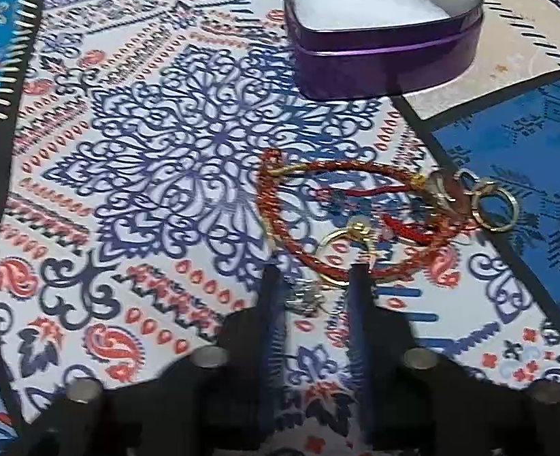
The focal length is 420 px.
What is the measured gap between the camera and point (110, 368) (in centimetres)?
10.0

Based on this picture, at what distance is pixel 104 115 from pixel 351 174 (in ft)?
0.369

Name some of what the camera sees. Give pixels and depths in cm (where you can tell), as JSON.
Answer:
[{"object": "purple heart-shaped tin", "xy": [385, 34], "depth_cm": 14.9}, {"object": "patterned bedspread", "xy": [154, 116], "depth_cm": 17.4}, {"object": "red braided bracelet", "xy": [317, 204]}]

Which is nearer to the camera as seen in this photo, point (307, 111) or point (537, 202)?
point (537, 202)

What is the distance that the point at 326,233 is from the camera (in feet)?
0.470

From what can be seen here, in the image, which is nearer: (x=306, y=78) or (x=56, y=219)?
(x=56, y=219)

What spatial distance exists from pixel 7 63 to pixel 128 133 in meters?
0.095

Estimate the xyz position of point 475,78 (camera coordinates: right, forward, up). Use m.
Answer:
(0.093, 0.175, 0.070)

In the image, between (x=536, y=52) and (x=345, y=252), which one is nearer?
(x=345, y=252)

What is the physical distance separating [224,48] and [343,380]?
16.6 cm

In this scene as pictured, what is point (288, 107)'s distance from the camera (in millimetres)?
177

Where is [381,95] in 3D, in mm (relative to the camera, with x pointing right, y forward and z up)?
(45, 175, 58)

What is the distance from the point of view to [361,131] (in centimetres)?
16.5

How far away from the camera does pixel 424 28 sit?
150 millimetres

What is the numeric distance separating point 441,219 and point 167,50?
160mm

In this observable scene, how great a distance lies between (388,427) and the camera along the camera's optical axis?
0.216ft

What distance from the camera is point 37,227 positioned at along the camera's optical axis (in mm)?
123

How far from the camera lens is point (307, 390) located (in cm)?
11.1
